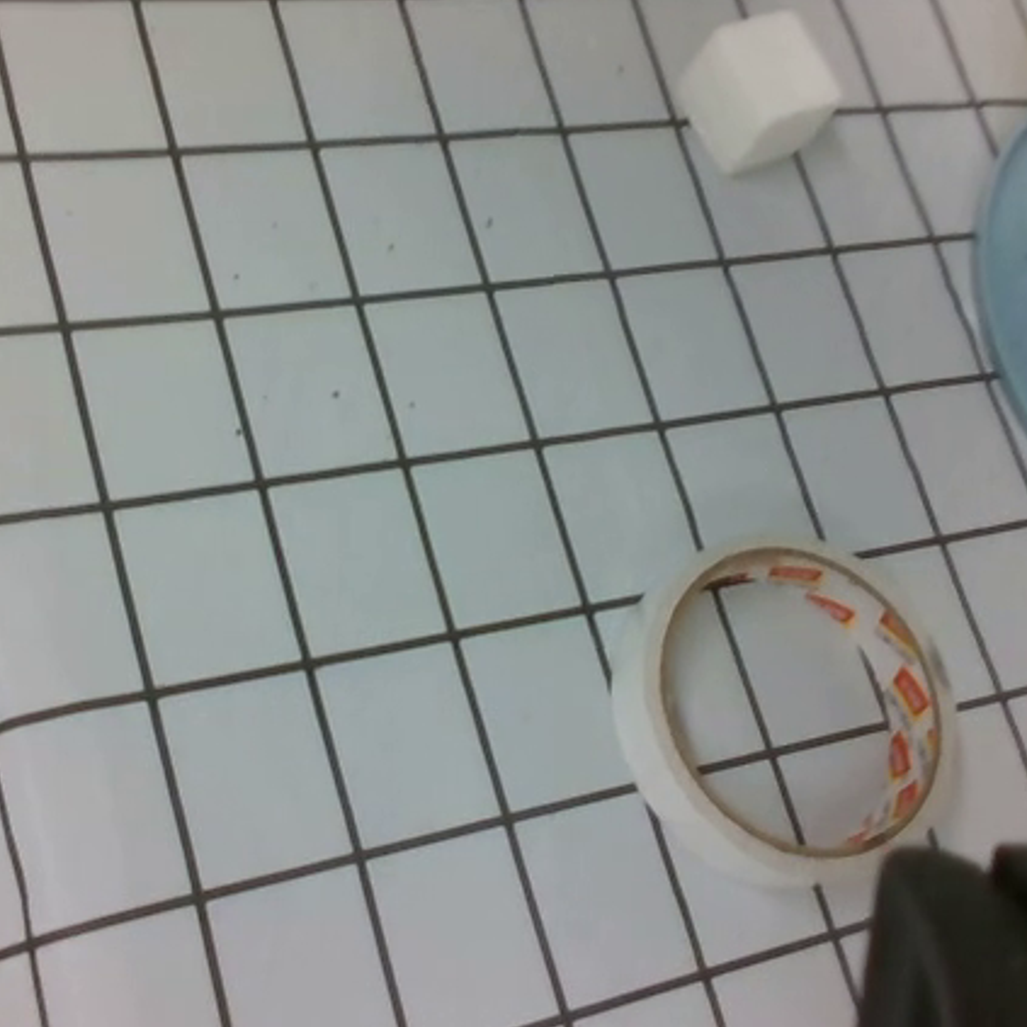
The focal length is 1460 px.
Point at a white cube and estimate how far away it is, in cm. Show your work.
Pixel: (756, 93)
Edge pixels: (718, 28), (794, 150)
Size in the image = sqrt((794 - 718)**2 + (150 - 28)**2) = 144 px
Actual size ~ 4.0 cm
Depth = focal length * actual size / size in the image = 1460 * 4.0 / 144 = 40.6 cm
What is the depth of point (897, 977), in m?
0.105
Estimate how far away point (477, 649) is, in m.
0.350
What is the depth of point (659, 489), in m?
0.379
